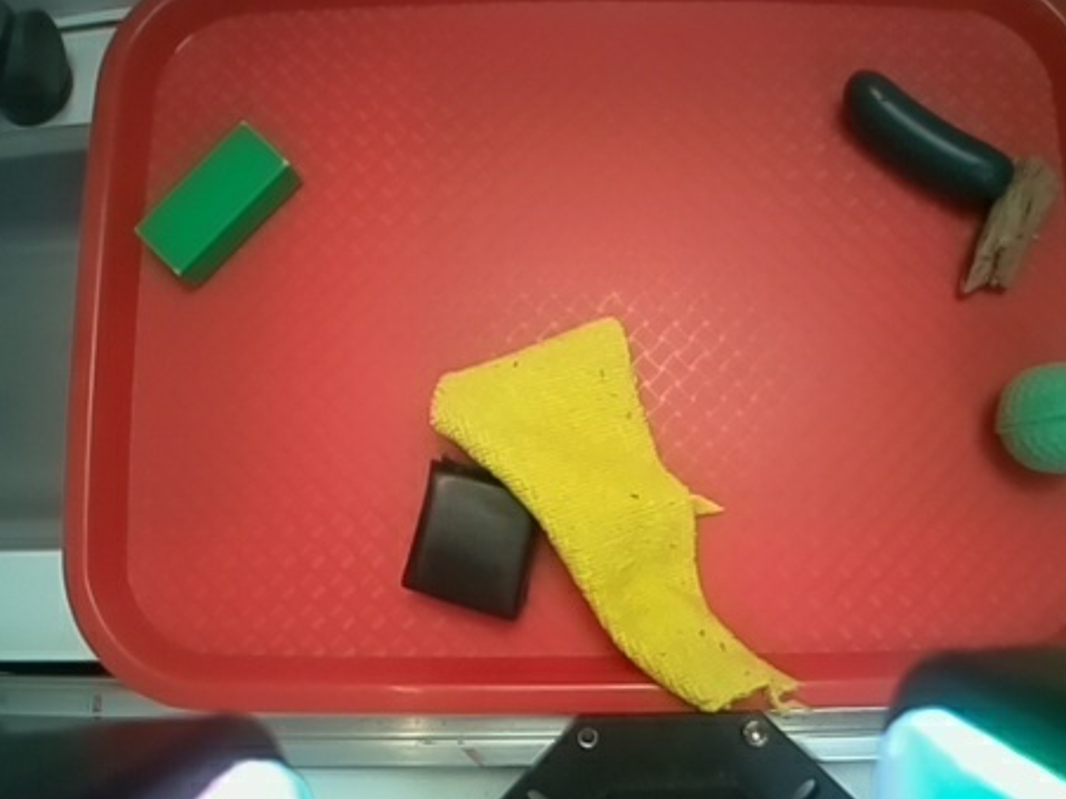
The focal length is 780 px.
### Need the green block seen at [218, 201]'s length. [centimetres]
About 6.2 centimetres.

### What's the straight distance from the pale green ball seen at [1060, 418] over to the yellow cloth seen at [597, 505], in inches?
About 6.9 inches.

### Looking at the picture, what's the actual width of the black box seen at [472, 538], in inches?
About 1.6 inches.

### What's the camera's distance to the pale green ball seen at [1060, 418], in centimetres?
About 28.5 centimetres.

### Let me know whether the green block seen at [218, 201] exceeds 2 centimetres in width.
Yes.

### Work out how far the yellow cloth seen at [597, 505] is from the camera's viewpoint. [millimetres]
About 281 millimetres.

